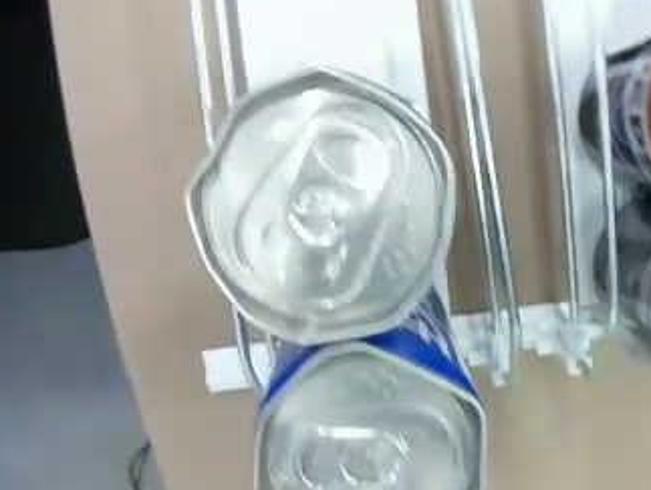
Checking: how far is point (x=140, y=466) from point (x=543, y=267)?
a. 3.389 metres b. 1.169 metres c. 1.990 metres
b.
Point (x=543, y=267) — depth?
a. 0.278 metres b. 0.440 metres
a.
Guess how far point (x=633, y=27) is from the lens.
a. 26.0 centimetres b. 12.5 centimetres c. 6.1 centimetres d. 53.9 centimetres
a.
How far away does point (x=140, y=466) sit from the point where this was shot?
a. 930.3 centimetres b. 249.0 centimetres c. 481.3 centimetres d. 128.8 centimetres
d.
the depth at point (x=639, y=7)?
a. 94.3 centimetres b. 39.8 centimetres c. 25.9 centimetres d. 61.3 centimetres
c.
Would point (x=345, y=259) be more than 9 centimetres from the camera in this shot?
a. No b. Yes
b.
